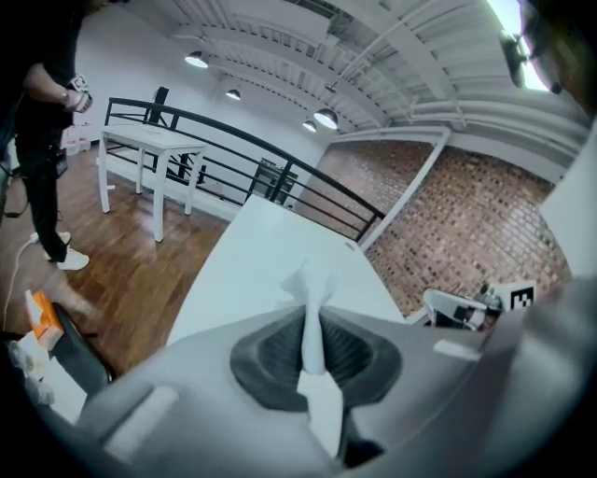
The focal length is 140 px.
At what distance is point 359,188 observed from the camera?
8.920 ft

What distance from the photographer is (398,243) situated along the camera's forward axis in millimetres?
1613

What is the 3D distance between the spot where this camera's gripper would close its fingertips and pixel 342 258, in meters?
0.445

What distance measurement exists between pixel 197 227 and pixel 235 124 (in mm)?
5411

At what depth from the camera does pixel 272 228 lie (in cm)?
42.8

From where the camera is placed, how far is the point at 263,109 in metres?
4.133

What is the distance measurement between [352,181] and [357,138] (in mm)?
1654

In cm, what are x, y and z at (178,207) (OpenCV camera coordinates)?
(-132.3, -31.2, 119.8)

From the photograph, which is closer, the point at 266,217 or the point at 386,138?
the point at 266,217

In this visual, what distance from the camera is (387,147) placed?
2.273m

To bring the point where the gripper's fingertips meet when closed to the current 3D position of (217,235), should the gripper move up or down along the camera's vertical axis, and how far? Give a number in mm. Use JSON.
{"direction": "up", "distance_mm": 64}

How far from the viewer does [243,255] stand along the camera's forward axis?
0.280 meters

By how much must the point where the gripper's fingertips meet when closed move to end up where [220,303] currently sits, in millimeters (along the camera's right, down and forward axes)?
(-130, 46, 70)

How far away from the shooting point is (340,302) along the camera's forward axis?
1.054 feet

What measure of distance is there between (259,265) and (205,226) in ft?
4.266

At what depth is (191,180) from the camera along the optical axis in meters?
1.059

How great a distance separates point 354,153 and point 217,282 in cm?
424.7

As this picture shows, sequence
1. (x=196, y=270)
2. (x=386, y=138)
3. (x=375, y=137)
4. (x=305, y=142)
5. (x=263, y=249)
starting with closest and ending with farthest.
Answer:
(x=263, y=249), (x=196, y=270), (x=386, y=138), (x=375, y=137), (x=305, y=142)

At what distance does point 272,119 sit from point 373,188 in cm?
486.1

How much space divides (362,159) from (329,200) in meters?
2.183

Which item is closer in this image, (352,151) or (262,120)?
(352,151)

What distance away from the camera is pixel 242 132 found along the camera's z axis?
1.129m

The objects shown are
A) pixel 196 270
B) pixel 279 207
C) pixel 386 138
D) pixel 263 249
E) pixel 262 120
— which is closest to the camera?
pixel 263 249

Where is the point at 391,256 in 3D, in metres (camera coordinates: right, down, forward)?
(1.160, 0.255, 1.651)

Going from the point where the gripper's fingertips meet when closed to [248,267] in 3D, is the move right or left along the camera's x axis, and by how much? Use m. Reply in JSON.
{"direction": "left", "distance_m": 0.114}

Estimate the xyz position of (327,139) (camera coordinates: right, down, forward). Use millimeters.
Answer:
(1083, -4167, 5259)

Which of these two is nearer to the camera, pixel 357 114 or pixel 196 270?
pixel 196 270
